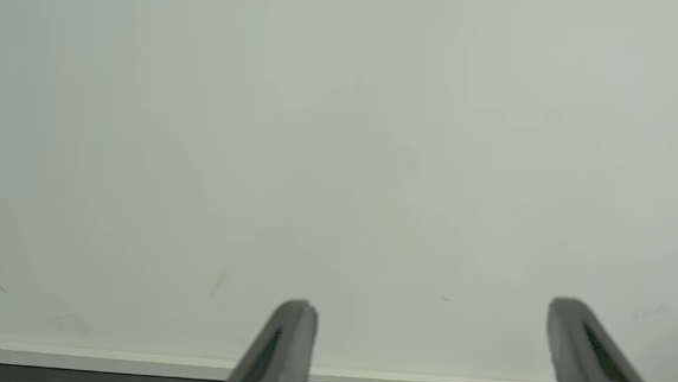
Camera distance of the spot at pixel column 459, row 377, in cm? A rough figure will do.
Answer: The spot at pixel column 459, row 377 sits about 76 cm away.
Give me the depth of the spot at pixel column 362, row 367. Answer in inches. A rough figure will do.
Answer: It's 30 in away.
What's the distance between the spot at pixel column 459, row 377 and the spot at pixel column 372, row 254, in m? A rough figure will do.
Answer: Estimated: 0.23 m.
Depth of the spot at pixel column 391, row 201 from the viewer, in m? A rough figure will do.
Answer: Somewhere near 0.67 m.
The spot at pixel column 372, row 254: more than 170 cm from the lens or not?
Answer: Nope
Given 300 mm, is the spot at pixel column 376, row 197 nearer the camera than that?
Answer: Nope
